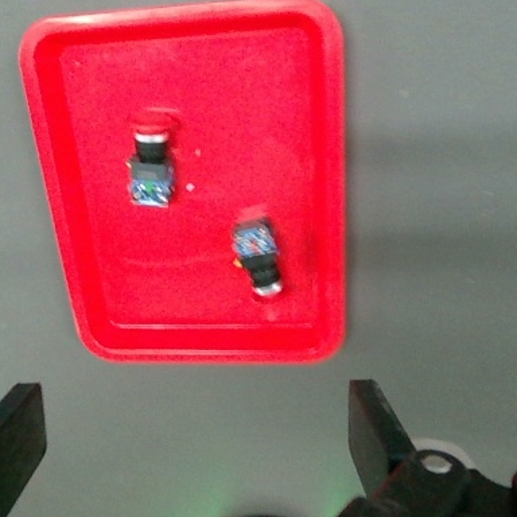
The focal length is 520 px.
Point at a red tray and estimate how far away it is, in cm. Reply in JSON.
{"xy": [244, 74], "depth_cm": 44.4}
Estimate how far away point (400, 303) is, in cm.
50.6
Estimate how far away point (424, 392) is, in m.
0.540
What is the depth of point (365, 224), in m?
0.481
